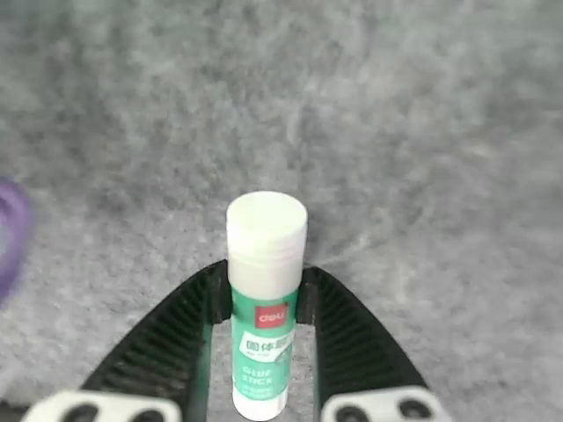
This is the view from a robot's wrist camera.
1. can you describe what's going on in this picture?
a gripper with two black fingers is positioned around a green and white deli glue stick. the background is a mottled grey surface, and part of a purple curved object shows at the left edge.
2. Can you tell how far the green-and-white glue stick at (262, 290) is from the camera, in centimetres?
11.8
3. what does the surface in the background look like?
it's a mottled grey surface, a bit like stone or concrete.
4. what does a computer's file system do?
it organizes how files are stored, named and found on a drive.
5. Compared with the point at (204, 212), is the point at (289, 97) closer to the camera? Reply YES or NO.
YES
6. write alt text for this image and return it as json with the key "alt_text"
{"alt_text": "a robot gripper's black fingers on either side of a green and white glue stick, above a mottled grey surface"}
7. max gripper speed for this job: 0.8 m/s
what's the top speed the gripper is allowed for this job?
the gripper is limited to 0.8 m/s.
